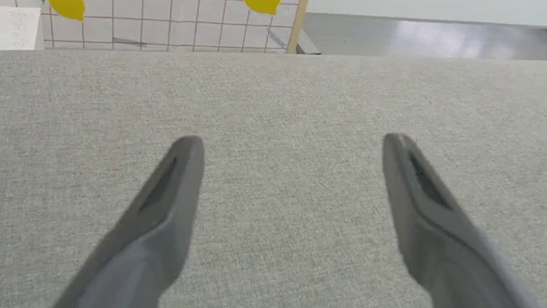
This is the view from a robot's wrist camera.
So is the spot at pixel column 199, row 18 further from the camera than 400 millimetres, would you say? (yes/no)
Yes.
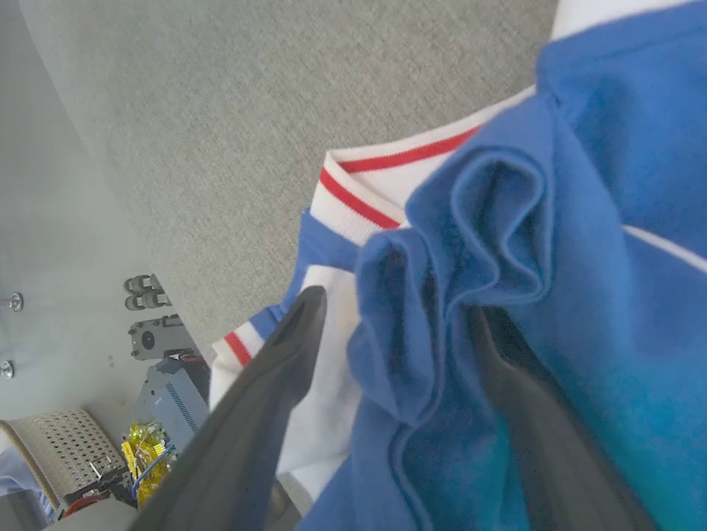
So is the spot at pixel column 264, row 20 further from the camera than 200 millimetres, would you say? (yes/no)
No.
